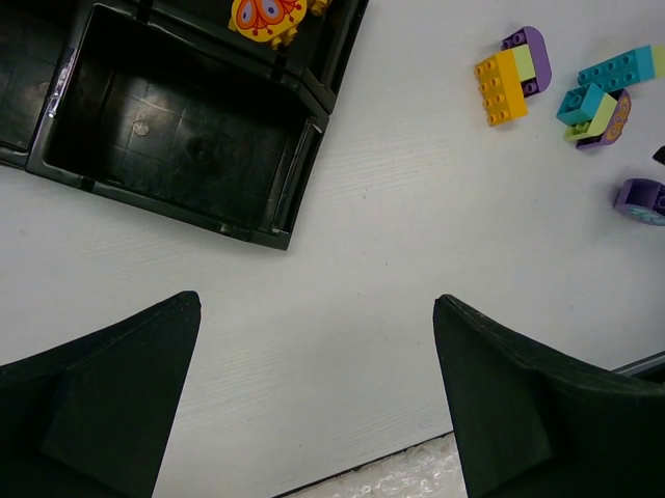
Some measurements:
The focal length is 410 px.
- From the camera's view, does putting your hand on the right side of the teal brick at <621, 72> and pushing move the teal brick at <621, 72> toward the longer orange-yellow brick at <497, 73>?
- yes
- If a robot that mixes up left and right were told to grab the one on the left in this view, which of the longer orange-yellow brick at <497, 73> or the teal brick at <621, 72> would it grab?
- the teal brick
